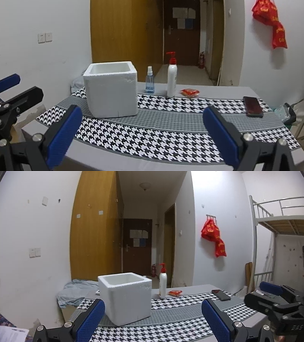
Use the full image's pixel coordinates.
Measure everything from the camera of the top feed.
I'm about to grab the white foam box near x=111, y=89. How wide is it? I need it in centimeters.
Approximately 17.2 centimeters
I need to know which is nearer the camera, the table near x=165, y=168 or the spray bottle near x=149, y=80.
The table
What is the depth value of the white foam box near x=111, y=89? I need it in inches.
Approximately 18.0 inches
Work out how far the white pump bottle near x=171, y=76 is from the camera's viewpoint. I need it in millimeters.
Approximately 608 millimeters
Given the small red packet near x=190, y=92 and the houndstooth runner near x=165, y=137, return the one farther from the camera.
The small red packet
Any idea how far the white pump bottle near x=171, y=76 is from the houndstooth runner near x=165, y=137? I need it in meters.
Approximately 0.287 meters
